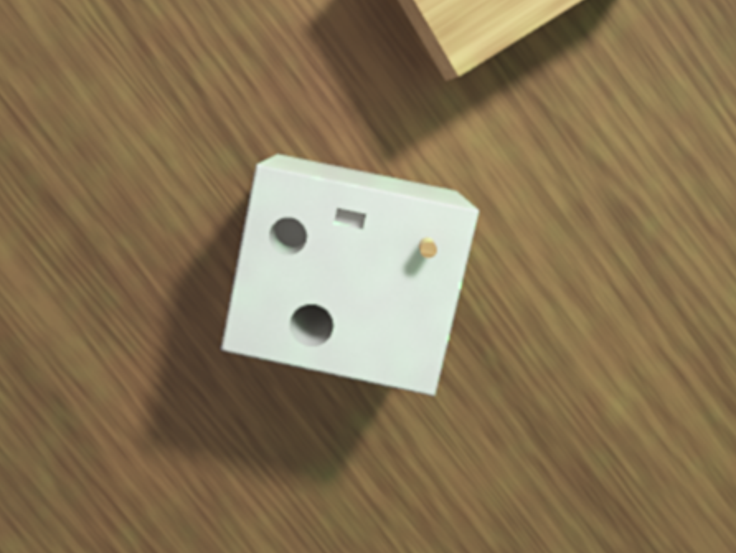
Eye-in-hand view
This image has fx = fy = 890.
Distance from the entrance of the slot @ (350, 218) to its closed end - 0.4 centimeters
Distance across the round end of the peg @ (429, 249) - 0.5 centimeters
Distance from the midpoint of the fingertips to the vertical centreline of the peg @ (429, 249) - 2.5 centimeters
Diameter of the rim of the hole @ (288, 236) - 1.1 centimeters
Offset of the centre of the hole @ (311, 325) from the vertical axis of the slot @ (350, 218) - 3.4 centimeters
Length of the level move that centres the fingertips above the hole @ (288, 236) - 3.4 centimeters
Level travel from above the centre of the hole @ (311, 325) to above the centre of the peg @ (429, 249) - 4.1 centimeters
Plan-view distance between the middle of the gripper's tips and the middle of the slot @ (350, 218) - 2.9 centimeters
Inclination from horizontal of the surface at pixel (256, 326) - 0 degrees
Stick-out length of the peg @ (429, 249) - 0.9 centimeters
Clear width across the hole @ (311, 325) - 1.3 centimeters
